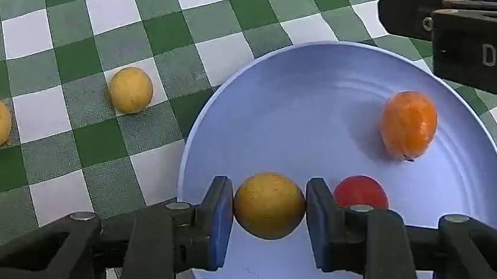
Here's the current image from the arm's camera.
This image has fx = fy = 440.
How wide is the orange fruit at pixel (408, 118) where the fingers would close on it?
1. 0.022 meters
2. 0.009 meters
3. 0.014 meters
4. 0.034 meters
4
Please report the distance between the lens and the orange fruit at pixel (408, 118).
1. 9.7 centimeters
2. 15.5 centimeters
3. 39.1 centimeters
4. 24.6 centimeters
4
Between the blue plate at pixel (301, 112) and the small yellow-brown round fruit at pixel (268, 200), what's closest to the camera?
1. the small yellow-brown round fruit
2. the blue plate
1
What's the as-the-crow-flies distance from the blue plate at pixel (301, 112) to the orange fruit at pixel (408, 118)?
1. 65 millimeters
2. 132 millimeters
1
